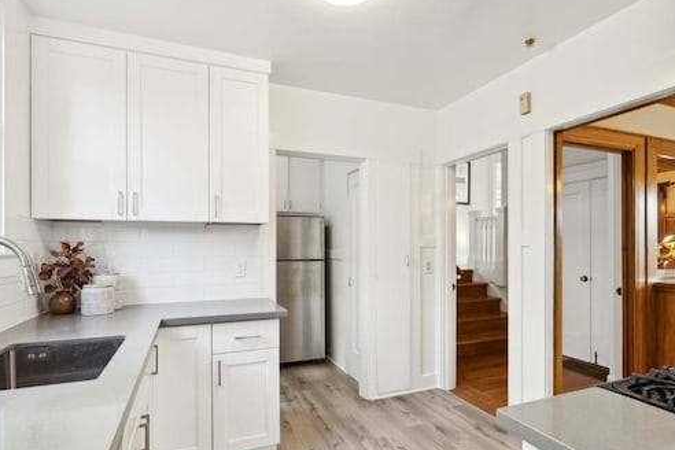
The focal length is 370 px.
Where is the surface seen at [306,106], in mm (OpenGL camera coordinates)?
(-234, 912, -2999)

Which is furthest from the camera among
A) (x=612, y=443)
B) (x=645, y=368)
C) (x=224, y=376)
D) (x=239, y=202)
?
(x=645, y=368)

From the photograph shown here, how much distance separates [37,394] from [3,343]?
0.68 metres

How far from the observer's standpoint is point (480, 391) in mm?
3160

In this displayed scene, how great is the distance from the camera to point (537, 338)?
2.32 meters

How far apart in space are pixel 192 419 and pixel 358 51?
7.81ft

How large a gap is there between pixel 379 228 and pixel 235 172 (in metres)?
1.29

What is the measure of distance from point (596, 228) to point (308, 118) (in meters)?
2.89

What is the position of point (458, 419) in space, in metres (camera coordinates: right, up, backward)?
(0.91, -1.45, -2.67)

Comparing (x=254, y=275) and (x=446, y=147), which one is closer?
(x=254, y=275)

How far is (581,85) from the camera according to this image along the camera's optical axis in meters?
2.17

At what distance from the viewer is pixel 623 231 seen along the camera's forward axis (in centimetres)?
304

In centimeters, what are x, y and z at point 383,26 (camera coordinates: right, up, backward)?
(26, 109, -216)

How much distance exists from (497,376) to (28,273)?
3.68m

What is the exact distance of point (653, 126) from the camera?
3038 millimetres

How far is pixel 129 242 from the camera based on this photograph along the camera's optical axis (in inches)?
96.5

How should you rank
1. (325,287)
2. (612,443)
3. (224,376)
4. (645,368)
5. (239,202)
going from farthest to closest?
(325,287) > (645,368) > (239,202) > (224,376) > (612,443)

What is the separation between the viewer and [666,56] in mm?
1767

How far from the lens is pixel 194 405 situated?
6.57ft

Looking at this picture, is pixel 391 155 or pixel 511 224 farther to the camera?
pixel 391 155

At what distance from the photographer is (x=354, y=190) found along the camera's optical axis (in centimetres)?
354

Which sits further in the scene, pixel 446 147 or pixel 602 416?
pixel 446 147

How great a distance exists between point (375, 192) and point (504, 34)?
4.62ft
